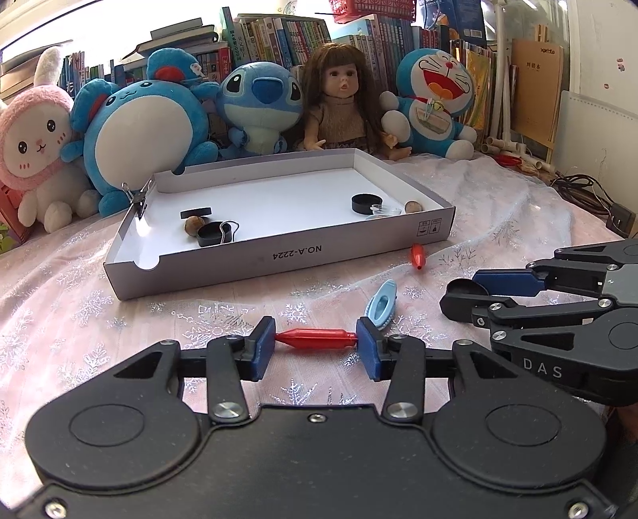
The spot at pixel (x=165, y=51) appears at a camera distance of 33.5 centimetres.
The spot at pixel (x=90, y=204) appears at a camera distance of 35.5 centimetres.
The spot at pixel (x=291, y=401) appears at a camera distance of 13.3 centimetres.
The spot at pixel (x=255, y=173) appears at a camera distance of 39.8 centimetres.
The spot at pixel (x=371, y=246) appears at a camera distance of 23.8 centimetres.
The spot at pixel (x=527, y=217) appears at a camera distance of 29.3 centimetres.
